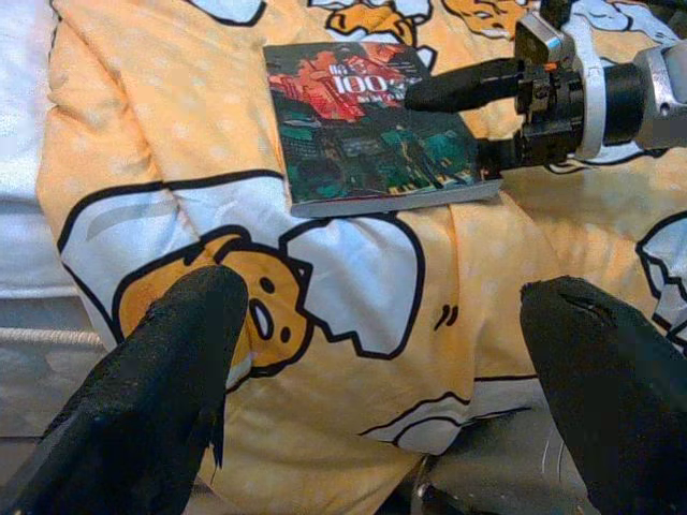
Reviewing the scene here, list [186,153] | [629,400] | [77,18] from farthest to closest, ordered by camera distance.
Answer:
1. [77,18]
2. [186,153]
3. [629,400]

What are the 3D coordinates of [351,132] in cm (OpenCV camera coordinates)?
(0.2, -8.7, 30.6)

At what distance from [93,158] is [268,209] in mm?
105

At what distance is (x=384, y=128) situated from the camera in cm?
31.4

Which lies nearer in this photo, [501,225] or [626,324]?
[626,324]

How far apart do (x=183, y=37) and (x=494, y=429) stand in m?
0.407

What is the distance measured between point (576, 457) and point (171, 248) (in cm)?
23.3

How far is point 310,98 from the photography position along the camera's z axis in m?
0.323

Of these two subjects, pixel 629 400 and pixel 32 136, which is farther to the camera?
pixel 32 136

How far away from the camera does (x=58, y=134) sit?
263 millimetres

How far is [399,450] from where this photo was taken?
1.488ft

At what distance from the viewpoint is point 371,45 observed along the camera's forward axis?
38.0 cm

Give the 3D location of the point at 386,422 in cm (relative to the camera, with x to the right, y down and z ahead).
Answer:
(3.3, 14.1, 37.7)

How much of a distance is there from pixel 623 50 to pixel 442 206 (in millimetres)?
295

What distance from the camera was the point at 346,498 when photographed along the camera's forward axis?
466mm

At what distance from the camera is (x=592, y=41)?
0.270 m

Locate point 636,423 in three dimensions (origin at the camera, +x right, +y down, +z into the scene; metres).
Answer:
(0.043, 0.025, 0.066)

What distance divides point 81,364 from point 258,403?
136mm

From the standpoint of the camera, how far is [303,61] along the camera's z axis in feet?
1.148

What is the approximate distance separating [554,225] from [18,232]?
0.369 meters

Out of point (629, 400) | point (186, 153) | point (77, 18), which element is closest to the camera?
point (629, 400)

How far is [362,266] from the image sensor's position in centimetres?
27.4
